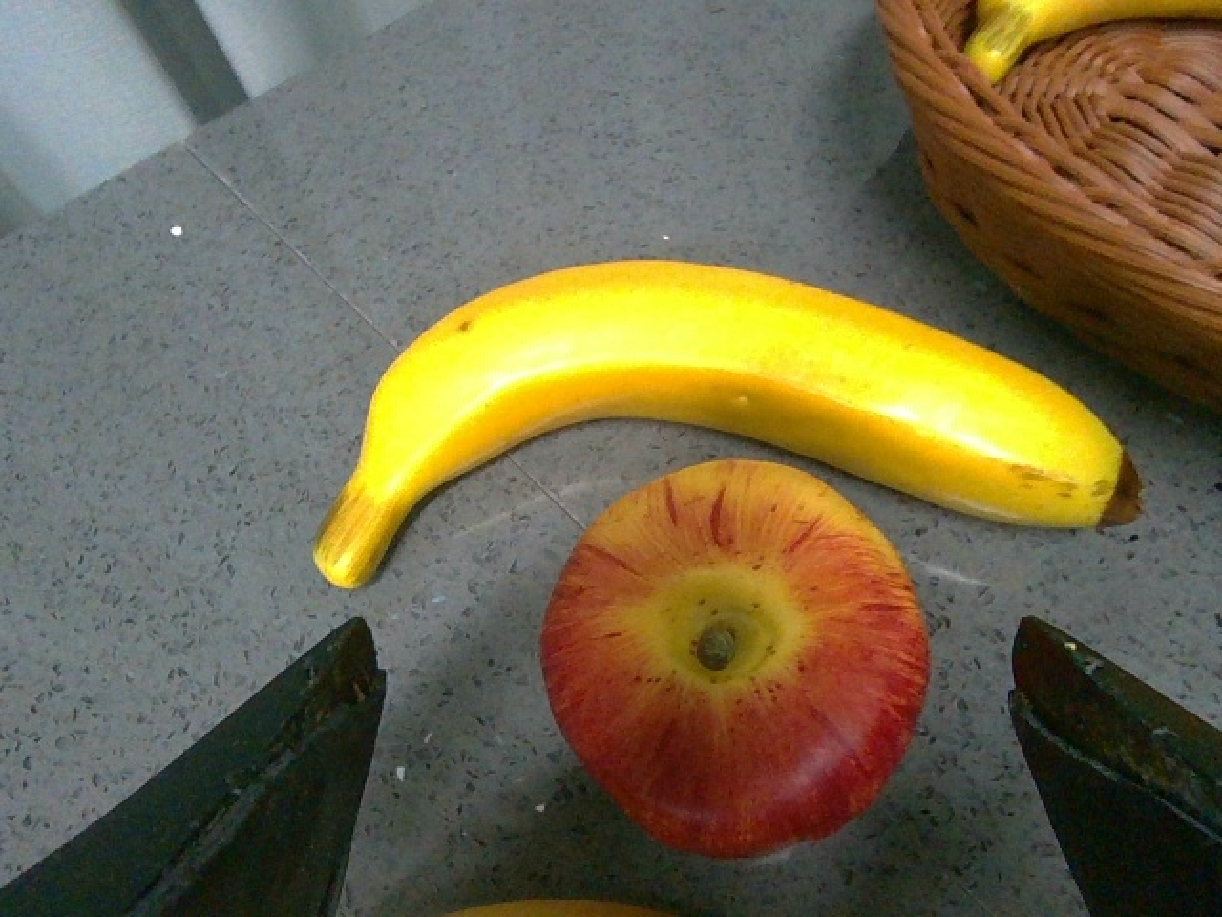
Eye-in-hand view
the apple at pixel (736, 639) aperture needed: 2.5 inches.
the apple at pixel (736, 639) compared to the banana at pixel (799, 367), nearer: The apple.
